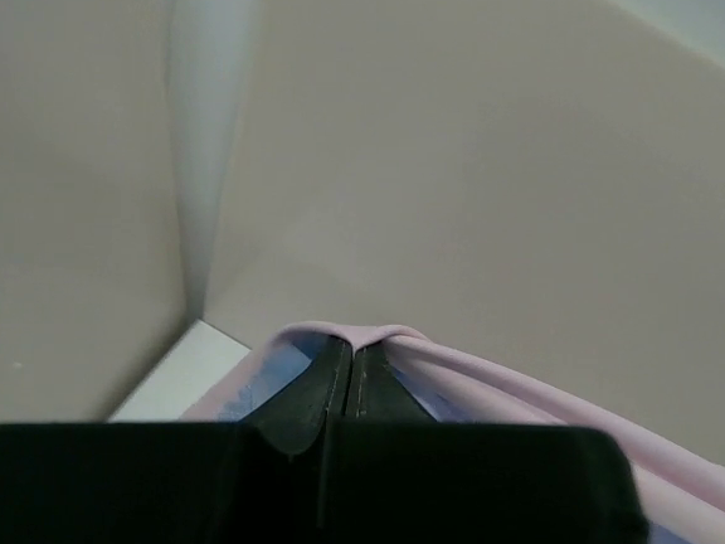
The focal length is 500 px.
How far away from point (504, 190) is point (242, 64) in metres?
0.22

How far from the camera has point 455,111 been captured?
336 millimetres

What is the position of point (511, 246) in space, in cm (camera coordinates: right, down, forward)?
(11.4, -2.0, 37.5)

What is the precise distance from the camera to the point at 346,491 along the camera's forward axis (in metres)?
0.03

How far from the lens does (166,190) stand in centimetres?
48.8

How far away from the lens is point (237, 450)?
3.9 centimetres

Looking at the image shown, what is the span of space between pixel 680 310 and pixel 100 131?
43.9 cm

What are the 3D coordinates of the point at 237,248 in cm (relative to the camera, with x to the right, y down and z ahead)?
(-13.5, -2.5, 53.8)

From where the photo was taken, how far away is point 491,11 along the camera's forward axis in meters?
0.29

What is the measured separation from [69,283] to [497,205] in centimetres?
34.9

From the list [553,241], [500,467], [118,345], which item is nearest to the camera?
[500,467]

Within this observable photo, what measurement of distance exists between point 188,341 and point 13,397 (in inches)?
9.84

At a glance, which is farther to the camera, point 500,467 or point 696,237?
point 696,237

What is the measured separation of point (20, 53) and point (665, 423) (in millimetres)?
536

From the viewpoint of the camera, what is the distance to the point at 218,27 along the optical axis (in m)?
0.38

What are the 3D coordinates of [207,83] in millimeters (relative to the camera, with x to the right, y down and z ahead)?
(-129, -156, 417)

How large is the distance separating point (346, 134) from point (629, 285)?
238 mm

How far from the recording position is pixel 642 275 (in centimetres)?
34.5

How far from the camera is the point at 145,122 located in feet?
1.33

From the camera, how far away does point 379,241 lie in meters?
0.43

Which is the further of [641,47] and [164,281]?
[164,281]

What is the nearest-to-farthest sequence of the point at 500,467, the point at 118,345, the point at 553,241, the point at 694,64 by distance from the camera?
the point at 500,467 < the point at 694,64 < the point at 553,241 < the point at 118,345

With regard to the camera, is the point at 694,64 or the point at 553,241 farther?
the point at 553,241
